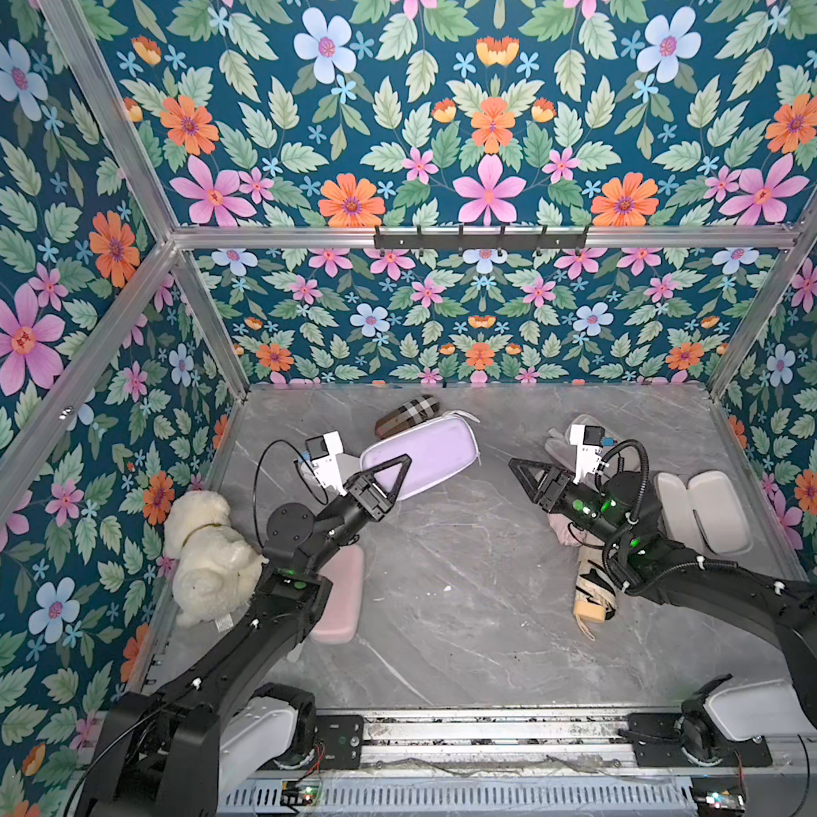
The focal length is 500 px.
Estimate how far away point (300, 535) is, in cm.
59.0
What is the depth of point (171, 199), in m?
0.908
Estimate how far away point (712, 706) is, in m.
0.634
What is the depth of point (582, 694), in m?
0.799
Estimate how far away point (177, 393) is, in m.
1.018
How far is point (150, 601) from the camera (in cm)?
93.0
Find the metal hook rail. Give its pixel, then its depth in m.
(418, 242), 0.936 m
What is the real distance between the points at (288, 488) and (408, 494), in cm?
42.6
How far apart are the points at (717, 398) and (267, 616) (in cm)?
116.5
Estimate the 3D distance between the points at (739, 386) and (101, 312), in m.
1.308
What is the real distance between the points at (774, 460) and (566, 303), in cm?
55.7
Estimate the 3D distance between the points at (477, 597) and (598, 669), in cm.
23.0
